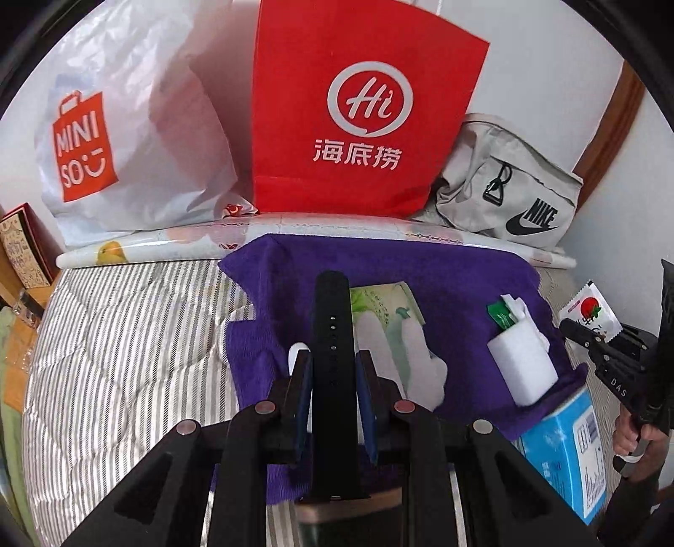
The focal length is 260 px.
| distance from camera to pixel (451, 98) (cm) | 19.4 |
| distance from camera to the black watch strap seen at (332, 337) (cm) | 13.0 |
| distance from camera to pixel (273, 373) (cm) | 15.9 |
